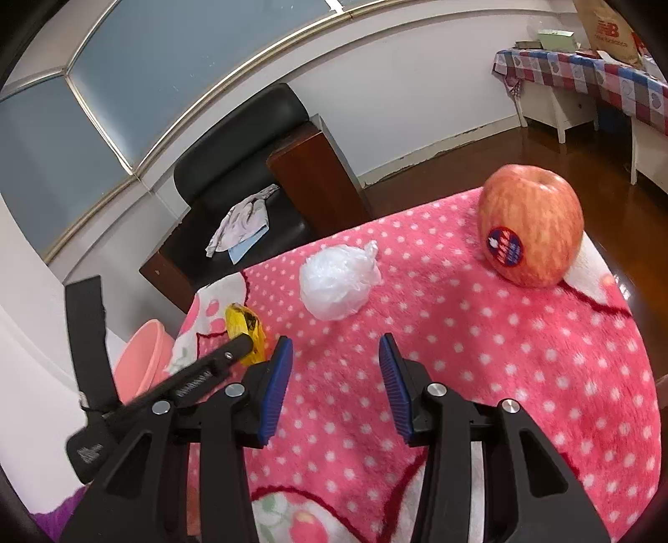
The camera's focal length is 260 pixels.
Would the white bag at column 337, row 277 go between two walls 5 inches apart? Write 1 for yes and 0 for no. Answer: 1
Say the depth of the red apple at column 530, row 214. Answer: About 4.3 inches.
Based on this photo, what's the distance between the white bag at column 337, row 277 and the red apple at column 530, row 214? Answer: About 5.3 inches.
